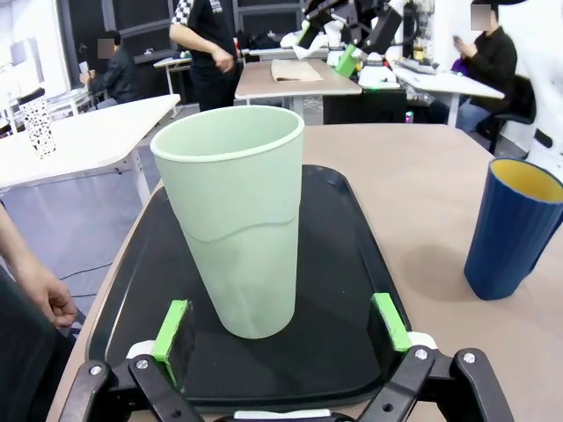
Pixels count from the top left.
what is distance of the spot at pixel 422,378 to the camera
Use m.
0.081 m
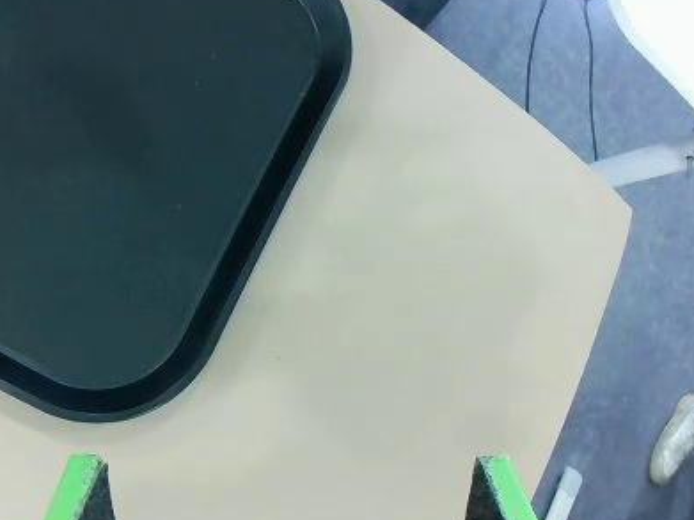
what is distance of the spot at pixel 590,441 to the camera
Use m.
1.511 m
